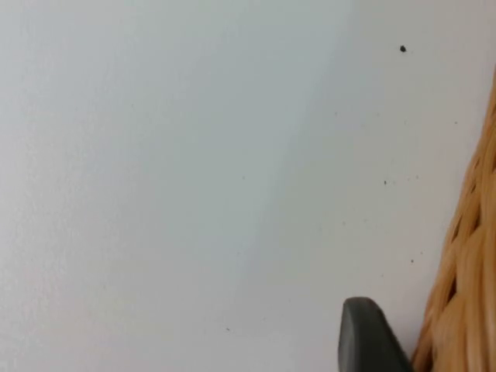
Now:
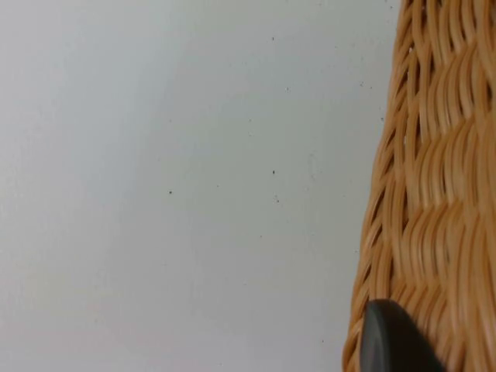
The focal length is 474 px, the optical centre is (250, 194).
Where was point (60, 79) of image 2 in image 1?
[79, 261]
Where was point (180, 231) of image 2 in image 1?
out of view
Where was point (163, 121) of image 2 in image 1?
[230, 317]
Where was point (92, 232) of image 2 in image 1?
out of view
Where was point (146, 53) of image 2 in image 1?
[208, 208]
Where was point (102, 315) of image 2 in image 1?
out of view
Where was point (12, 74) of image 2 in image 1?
[8, 258]
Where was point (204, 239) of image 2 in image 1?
out of view
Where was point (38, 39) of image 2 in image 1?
[50, 200]
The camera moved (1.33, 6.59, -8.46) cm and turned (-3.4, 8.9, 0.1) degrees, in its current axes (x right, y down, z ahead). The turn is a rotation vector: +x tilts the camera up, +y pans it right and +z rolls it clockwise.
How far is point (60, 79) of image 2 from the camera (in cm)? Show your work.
In image 1: (79, 261)
Lens distortion: small
Without the rotation = (79, 261) rotated by (3.4, -8.9, -0.1) degrees = (-8, 237)
Disparity in y = 237 − 79 = 158 px
Pixels from centre = 237 − 194 = 43 px
Depth = (focal length × move down − pixels from centre × move ahead) / disparity = (474 × 6.59 − 43 × (-8.46)) / 158 = (3123.66 − (-363.78)) / 158 = 3487.44 / 158 = 22.1 cm
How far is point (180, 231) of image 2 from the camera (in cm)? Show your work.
In image 1: out of view, so can't triangulate
Depth ≈ 22.8 cm
